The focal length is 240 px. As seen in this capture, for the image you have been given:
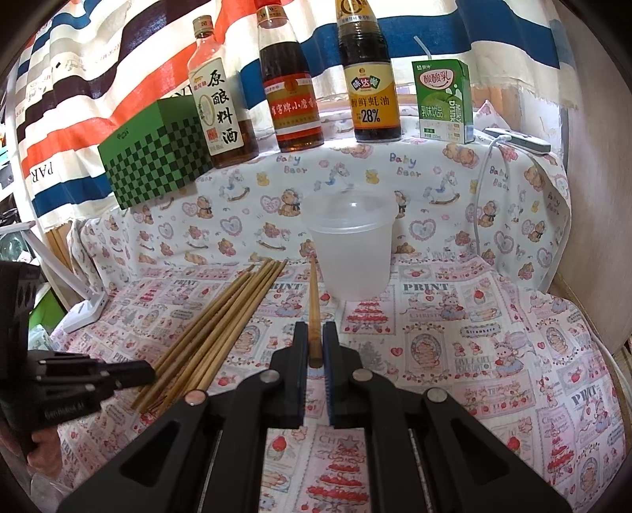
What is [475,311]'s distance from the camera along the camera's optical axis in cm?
20.5

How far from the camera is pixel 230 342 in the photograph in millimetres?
232

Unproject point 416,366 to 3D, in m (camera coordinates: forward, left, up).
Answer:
(0.176, -0.085, -0.083)

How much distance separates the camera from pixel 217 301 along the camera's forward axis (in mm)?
292

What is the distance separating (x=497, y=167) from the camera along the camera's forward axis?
21.3 centimetres

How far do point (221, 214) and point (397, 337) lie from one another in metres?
0.28

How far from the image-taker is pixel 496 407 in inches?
4.78

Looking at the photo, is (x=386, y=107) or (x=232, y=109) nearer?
(x=386, y=107)

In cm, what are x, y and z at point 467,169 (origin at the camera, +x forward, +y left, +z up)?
(22.7, -17.9, 11.4)

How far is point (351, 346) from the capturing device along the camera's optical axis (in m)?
0.21

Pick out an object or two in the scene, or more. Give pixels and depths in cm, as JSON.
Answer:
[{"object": "empty cup", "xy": [352, 253], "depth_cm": 21.7}]

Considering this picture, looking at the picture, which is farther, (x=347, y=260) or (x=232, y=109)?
(x=232, y=109)

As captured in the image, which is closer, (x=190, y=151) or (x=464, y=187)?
(x=464, y=187)

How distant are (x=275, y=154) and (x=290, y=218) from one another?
0.280 feet

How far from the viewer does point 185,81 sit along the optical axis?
0.30m

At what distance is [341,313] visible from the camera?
0.806ft

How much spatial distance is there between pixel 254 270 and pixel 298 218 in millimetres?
101

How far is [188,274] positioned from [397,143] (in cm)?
36.8
